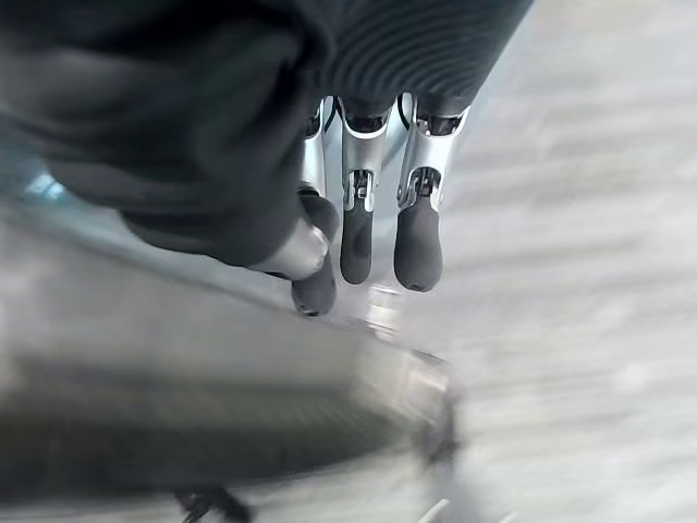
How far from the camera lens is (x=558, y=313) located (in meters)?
0.535

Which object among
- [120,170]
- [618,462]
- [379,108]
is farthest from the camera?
[618,462]

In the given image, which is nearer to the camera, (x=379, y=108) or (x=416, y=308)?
(x=379, y=108)

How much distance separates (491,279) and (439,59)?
0.548 metres

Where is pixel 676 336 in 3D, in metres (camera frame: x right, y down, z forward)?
(0.517, 0.090, 0.506)

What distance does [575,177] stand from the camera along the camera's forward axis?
1.844 ft

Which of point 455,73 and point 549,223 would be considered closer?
point 455,73

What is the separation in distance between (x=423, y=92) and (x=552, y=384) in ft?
1.919

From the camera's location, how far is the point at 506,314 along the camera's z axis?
1.791 feet

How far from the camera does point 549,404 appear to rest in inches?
20.40

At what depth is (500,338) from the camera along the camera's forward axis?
542mm

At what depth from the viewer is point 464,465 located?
523mm

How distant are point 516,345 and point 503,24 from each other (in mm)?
564

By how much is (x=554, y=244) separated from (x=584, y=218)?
63 millimetres

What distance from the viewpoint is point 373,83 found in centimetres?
6.9

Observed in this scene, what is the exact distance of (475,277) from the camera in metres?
0.561

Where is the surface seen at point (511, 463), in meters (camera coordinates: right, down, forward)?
(0.270, 0.281, 0.514)

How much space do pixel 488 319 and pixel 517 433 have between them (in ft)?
0.569

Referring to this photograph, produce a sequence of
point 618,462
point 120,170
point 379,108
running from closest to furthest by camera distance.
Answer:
point 120,170 < point 379,108 < point 618,462

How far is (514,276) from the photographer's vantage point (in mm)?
552

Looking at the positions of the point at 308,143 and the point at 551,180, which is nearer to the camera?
the point at 308,143

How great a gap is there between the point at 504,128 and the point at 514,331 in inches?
13.62

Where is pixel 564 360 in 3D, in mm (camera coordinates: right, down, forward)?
(357, 128, 525)
